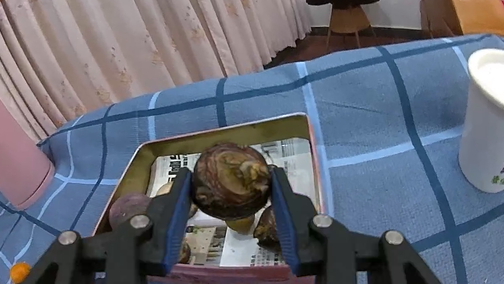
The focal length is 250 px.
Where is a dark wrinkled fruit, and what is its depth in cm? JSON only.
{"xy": [230, 185], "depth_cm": 10.3}
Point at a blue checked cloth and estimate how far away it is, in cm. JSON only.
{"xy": [385, 110], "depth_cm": 22.1}
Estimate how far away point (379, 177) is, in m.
0.190
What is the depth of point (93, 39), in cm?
100.2
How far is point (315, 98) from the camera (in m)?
0.257
